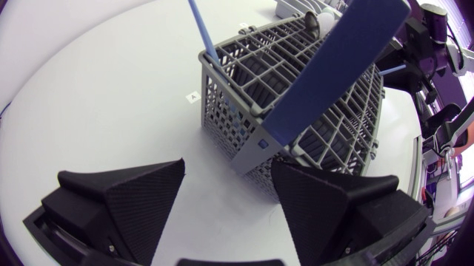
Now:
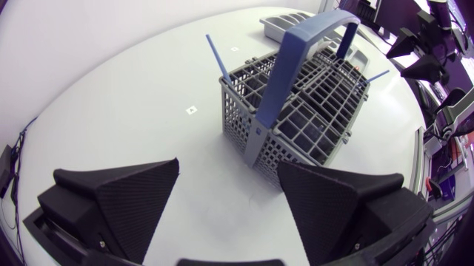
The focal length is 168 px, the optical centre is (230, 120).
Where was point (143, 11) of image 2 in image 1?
out of view
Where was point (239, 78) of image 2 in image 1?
moved
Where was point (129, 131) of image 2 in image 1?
[108, 125]
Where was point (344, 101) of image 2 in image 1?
moved
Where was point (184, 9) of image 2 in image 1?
out of view
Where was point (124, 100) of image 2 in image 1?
[102, 80]
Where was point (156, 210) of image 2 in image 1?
on the gripper
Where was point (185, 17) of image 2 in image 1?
out of view
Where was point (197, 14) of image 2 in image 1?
out of view
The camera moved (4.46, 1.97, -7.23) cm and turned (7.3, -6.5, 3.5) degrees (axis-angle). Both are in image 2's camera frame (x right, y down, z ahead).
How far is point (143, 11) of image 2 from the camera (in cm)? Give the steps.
Match in image 1: out of view, so can't triangulate
Estimated depth ≈ 40.6 cm
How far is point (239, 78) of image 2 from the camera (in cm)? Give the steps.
Match in image 1: it moved, so can't triangulate
Estimated depth ≈ 19.3 cm
